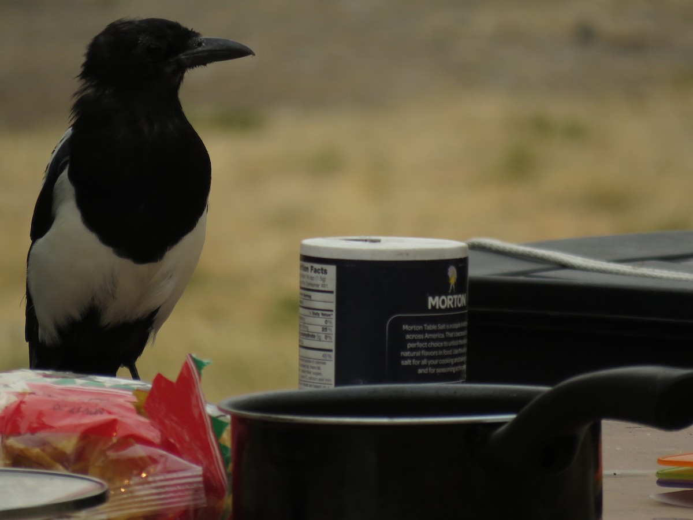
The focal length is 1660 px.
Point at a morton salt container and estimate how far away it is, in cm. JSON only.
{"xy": [382, 311], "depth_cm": 81.3}
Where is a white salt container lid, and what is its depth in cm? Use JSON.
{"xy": [382, 247], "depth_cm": 81.8}
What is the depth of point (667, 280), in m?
1.06
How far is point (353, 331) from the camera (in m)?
0.82
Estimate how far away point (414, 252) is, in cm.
81.4
